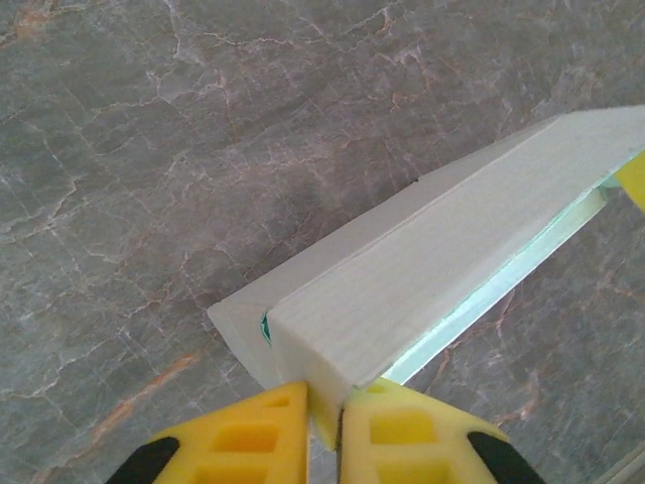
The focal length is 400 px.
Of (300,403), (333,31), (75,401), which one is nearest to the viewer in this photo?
(300,403)

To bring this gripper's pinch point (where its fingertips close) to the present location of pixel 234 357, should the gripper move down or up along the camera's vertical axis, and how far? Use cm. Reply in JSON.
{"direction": "down", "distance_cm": 2.3}

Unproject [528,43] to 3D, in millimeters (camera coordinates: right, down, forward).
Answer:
(167, -158, 311)

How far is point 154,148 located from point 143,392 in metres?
0.115

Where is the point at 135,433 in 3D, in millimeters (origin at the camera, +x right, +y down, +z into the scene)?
(-82, 86, 178)

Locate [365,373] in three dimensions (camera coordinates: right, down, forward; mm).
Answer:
(9, 25, 76)

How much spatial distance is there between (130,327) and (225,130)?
0.353 feet

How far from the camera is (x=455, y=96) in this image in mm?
274

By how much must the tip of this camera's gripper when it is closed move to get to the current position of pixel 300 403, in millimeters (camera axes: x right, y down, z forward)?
(-4, -4, -17)

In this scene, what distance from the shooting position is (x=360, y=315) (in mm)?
88

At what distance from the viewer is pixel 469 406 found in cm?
25.4

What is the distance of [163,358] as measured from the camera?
185 mm

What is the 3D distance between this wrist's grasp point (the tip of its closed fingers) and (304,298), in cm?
2.2

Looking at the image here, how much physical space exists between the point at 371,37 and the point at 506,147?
0.148m

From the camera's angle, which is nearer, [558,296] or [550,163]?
[550,163]

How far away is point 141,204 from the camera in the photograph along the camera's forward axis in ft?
0.616

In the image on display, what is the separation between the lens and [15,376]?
162 millimetres

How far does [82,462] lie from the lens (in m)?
0.169

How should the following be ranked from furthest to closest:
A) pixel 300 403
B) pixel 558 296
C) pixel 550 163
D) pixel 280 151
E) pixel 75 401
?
pixel 558 296, pixel 280 151, pixel 75 401, pixel 550 163, pixel 300 403

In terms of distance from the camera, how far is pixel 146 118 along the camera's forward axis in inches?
7.56

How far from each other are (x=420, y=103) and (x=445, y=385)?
0.183 m

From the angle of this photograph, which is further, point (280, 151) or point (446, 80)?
point (446, 80)

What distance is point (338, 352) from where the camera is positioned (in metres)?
0.081

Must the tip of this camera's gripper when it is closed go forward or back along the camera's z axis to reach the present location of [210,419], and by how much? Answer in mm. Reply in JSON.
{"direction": "back", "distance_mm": 23}

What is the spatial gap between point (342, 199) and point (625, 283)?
0.273m

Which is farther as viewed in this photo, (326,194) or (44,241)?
(326,194)

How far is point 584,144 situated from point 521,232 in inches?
2.14
